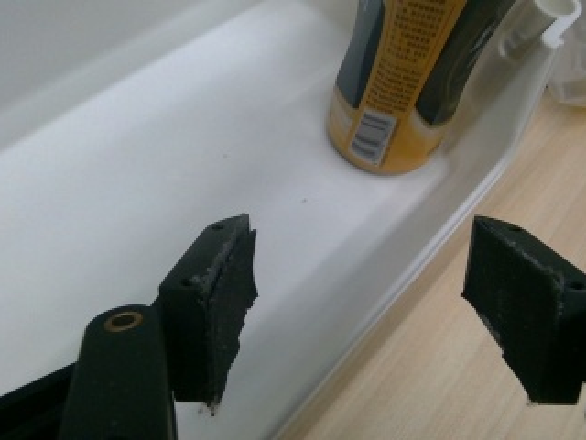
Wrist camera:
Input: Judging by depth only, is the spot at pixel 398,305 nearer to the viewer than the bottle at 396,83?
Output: no
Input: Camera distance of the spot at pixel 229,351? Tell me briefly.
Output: 81 mm.
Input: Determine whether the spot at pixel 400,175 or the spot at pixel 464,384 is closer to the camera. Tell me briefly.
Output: Going with the spot at pixel 464,384.
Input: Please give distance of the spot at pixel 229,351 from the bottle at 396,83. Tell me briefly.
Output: Looks like 117 mm.
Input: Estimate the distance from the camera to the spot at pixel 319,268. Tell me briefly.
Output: About 183 mm.
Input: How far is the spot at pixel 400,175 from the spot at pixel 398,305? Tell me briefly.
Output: ~68 mm
